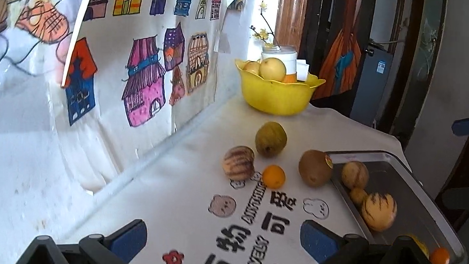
If you use the brown kiwi as a reference, is the metal tray near (x=416, y=185) on the left or the right in the photo? right
The striped yellow melon near (x=379, y=211): which way does the green pear-like fruit near (x=271, y=138) have to move to get there, right or left? right
what's the camera-frame offset from the metal tray near (x=416, y=185) to the yellow bowl near (x=278, y=94) (left/right, up/down, forward/back)? (Unit: m) Round it. 0.25 left, 0.19 up and 0.14 forward
Moving the striped pepino melon near (x=238, y=163) horizontally to reach the brown kiwi: right or left? right
